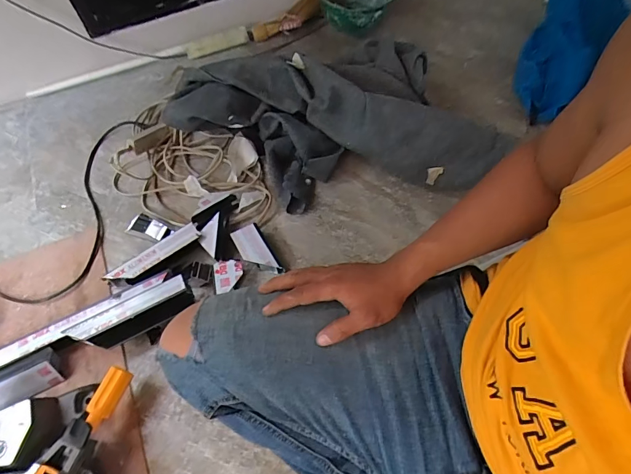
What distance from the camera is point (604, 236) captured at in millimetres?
232

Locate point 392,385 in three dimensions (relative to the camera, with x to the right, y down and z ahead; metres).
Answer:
(0.088, 0.169, 0.434)

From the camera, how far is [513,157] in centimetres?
45.2

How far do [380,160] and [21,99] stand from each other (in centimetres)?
98.8

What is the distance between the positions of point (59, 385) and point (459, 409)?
0.695 meters

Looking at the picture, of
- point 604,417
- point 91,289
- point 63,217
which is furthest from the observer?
point 63,217

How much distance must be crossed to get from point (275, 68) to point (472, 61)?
620 millimetres

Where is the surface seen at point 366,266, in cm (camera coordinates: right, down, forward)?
(6.3, 3.6, 46.8)

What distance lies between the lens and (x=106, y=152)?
3.132 feet

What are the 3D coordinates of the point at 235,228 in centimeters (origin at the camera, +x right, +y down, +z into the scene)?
(-17.7, -2.0, 83.8)

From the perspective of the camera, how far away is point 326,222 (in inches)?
33.29

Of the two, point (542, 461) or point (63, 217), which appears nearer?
point (542, 461)

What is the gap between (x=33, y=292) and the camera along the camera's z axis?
30.95 inches

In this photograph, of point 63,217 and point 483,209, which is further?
point 63,217

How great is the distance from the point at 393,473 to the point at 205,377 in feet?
0.784

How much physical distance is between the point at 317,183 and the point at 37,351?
0.638 meters

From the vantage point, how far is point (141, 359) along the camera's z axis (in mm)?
718

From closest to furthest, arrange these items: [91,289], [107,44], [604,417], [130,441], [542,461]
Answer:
[604,417]
[542,461]
[130,441]
[91,289]
[107,44]

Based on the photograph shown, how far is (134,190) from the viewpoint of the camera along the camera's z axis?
921 mm

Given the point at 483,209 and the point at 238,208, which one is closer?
the point at 483,209

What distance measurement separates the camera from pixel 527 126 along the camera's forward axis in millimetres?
969

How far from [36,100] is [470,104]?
46.65 inches

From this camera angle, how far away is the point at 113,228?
2.830 ft
